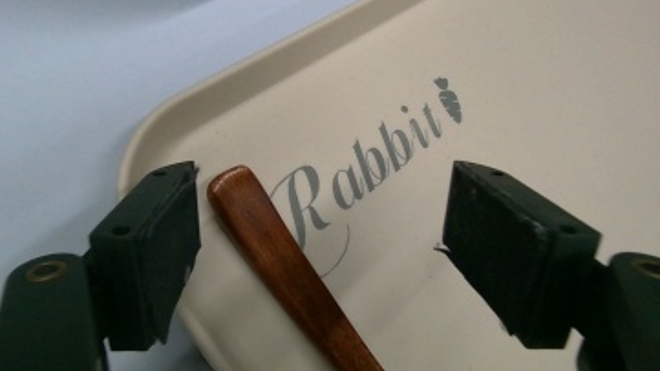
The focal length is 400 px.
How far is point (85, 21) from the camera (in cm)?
12.9
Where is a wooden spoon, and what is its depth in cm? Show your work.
Pixel: (255, 227)
Edge pixels: (285, 310), (323, 284)
Size in pixels = sqrt((323 - 285)**2 + (310 - 284)**2) = 46 px
Physical size ~ 1.3 cm
Depth = focal length * physical size / size in pixels = 400 * 1.3 / 46 = 11.3 cm
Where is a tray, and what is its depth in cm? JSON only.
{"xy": [540, 48], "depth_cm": 18.0}
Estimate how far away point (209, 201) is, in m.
0.117
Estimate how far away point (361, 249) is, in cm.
12.6
